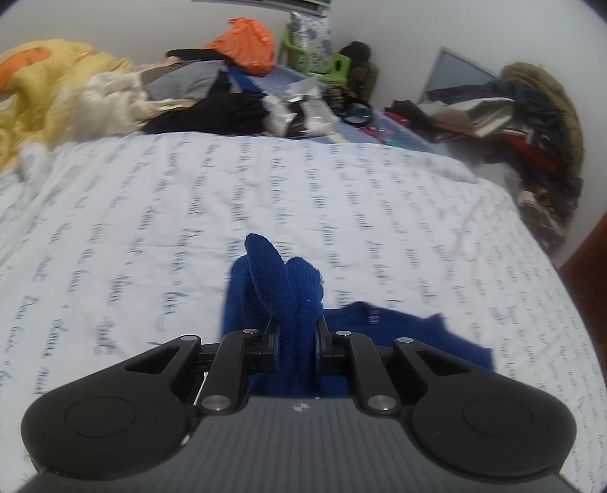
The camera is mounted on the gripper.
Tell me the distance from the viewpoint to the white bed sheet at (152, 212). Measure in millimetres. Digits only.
354
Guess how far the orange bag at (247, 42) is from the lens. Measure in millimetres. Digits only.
1027
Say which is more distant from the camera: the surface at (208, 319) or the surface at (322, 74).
surface at (322, 74)
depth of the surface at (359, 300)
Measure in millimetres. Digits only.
332
